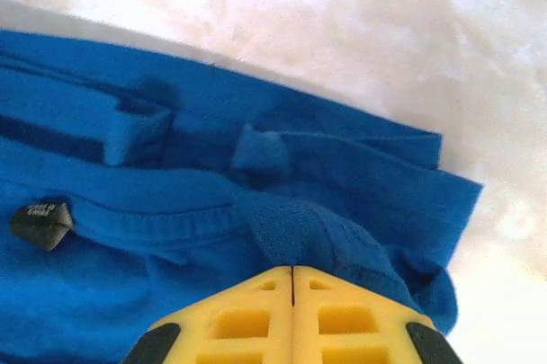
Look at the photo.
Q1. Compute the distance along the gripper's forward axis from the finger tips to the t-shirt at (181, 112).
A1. about 5.1 centimeters

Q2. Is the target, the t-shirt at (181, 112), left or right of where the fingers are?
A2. left

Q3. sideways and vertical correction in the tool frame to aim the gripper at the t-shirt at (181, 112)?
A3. left 3.8 centimeters, up 3.0 centimeters

